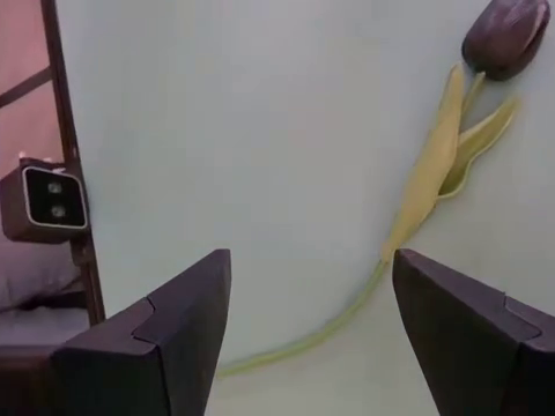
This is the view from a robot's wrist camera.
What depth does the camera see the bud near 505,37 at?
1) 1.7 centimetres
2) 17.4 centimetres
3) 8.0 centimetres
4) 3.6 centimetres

2

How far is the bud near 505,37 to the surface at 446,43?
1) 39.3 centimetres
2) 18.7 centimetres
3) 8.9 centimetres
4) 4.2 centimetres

4

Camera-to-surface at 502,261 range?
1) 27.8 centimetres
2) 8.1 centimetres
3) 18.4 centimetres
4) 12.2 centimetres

3

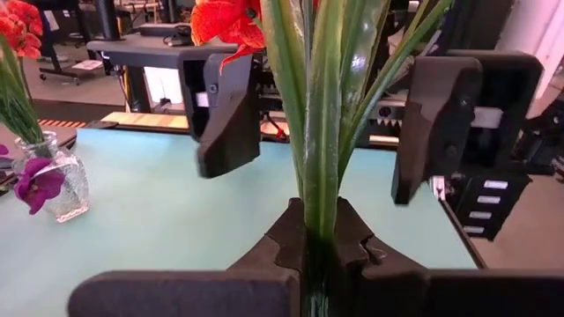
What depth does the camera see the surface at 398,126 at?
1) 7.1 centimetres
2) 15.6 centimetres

2

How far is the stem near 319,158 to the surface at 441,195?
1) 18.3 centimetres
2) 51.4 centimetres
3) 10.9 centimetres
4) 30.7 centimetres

2

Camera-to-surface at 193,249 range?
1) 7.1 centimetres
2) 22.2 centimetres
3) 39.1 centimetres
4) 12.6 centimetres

3

